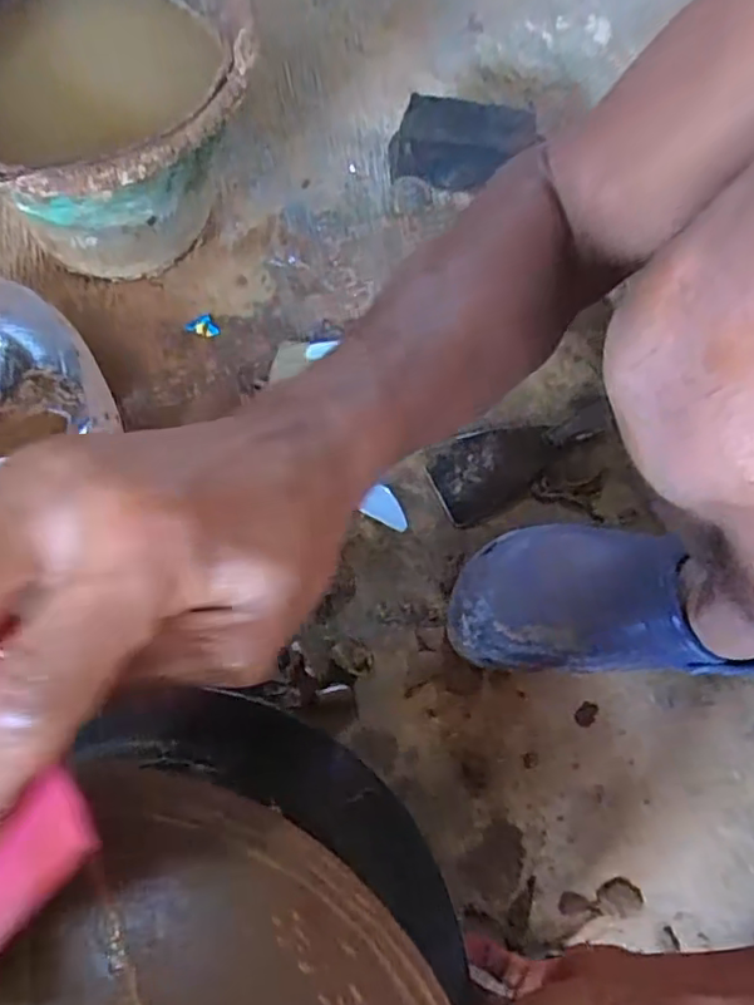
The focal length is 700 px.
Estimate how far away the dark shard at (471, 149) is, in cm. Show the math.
Edges: (401, 118), (538, 140)
Physical size ≈ 12.6 cm
Size in the image = √((538 - 401)² + (140 - 118)²) = 139 px
Distance = focal length · physical size / size in the image = 700 · 12.6 / 139 = 63.5 cm
